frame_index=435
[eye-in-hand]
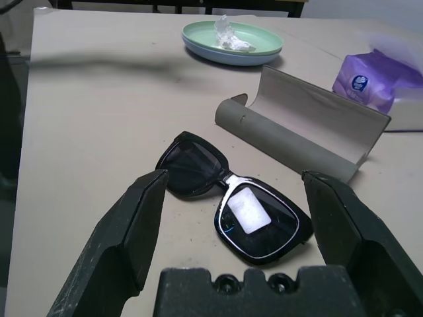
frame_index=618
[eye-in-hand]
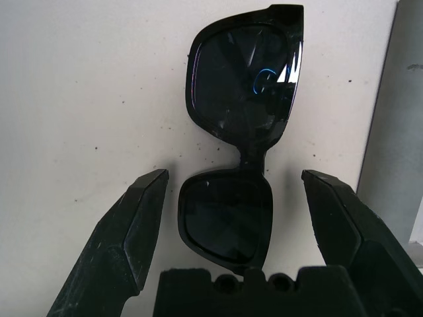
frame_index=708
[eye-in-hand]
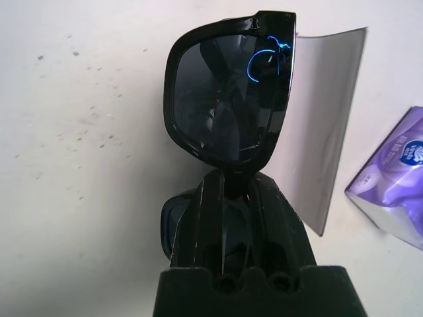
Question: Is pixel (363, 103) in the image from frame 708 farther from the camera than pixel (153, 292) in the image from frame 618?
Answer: Yep.

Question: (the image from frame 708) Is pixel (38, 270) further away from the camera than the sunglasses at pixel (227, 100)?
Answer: Yep.

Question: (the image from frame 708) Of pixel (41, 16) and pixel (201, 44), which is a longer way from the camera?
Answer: Pixel (41, 16).

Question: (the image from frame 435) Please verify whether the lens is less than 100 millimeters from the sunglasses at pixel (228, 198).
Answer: Nope.

